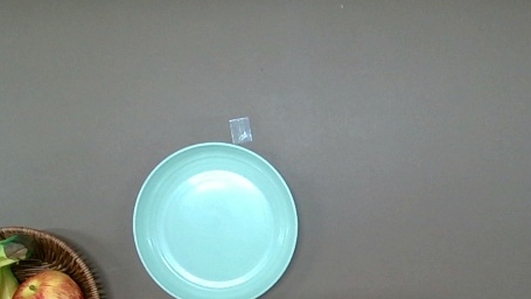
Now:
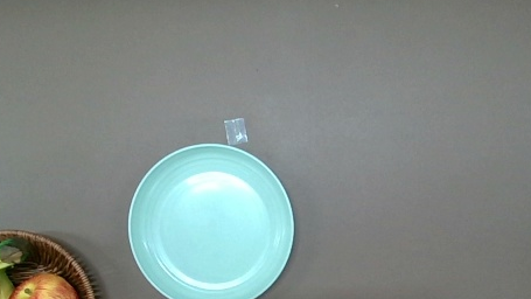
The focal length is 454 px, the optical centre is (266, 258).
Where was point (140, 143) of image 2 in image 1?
[145, 141]
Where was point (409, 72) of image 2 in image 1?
[413, 73]
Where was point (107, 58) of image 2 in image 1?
[114, 57]
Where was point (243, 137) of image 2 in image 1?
[247, 136]
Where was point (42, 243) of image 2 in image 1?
[47, 240]
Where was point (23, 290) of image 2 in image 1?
[28, 286]
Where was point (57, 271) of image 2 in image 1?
[62, 268]
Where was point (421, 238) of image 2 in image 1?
[424, 238]
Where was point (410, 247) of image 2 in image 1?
[413, 246]
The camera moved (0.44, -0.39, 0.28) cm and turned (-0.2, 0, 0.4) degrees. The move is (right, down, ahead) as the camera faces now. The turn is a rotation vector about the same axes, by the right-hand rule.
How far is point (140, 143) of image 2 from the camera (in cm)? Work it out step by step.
Match in image 1: (145, 141)
Lens distortion: small
Without the rotation = (145, 141) rotated by (0.2, 0, -0.4) degrees = (144, 140)
Parallax in x = 144 - 140 = 4 px, too small to triangulate
Depth: about 55.5 cm
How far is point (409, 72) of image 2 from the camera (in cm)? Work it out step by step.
Match in image 1: (413, 73)
Lens distortion: small
Without the rotation = (413, 73) rotated by (0.2, 0, -0.4) degrees = (412, 70)
Parallax in x = 412 - 409 = 3 px, too small to triangulate
Depth: about 52.9 cm
